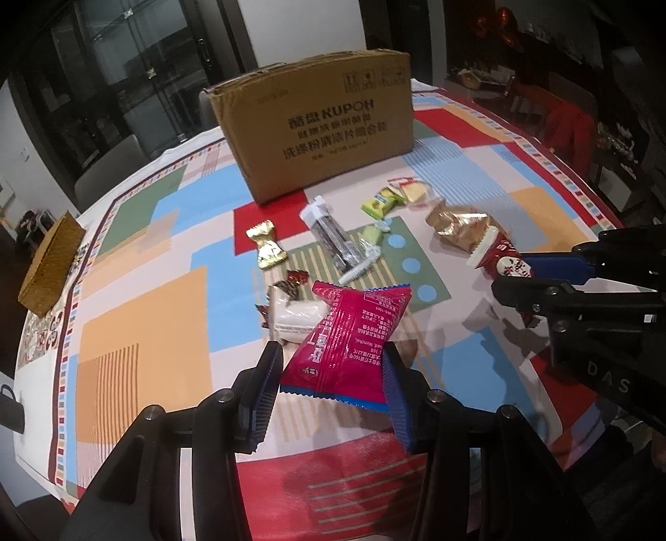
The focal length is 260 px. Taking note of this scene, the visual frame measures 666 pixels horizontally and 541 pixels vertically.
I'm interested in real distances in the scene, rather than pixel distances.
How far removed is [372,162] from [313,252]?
164 mm

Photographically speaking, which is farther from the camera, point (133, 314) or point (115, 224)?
point (115, 224)

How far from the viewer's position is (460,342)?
17.7 centimetres

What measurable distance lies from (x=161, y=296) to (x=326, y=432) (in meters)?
0.238

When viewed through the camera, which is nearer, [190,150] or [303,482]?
[303,482]

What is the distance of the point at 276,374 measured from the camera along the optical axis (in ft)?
0.339

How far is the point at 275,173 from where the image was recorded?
0.276 metres

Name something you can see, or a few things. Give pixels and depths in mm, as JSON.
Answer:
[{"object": "magenta snack packet", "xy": [348, 333], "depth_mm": 112}, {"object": "brown cardboard box", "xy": [316, 125], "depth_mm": 246}, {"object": "white packet", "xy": [296, 316], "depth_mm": 185}, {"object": "dark red packet", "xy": [506, 260], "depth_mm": 123}]

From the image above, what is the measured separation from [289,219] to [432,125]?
1.082 ft

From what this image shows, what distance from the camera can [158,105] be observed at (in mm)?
982

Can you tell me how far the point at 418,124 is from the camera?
1.260 feet

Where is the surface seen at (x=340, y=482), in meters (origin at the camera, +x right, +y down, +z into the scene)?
(0.007, 0.134, 0.134)

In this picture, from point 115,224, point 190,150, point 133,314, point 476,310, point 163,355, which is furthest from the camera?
point 190,150

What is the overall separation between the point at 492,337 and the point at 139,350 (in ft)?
1.142

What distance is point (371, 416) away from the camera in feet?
0.525

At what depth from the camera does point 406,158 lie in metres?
0.317

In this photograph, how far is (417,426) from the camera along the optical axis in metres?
0.063

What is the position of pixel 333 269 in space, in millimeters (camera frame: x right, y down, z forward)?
(3, -12, 236)
